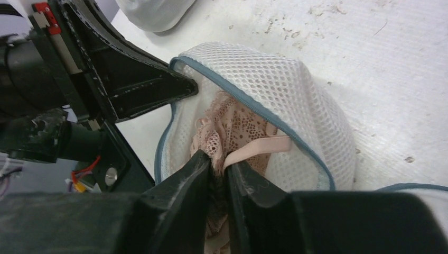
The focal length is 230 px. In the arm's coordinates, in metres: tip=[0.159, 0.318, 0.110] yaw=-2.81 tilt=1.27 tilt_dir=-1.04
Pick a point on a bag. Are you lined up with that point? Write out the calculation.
Bag: pixel (260, 112)
Where the gripper would land if lowered vertically: (217, 154)
Offset right in the image ≈ 0.036 m
Offset up in the image ≈ 0.017 m
Image right, in the arm's axes = (cos(yaw), sin(yaw)) = (cos(-2.81), sin(-2.81)) = (-0.946, -0.326)
Image up, in the arm's axes = (-sin(yaw), cos(yaw)) = (0.326, -0.946)
Move = offset right × image right + offset up × image up = 0.036 × (-0.946, -0.326) + 0.017 × (0.326, -0.946) = (-0.029, -0.028) m
New position = tip + move = (0.159, 0.318) + (-0.029, -0.028) = (0.130, 0.290) m
Distance to move = √((-0.029)² + (-0.028)²) = 0.040 m
Lined up (within 0.02 m)? 0.040 ≥ 0.02, so no
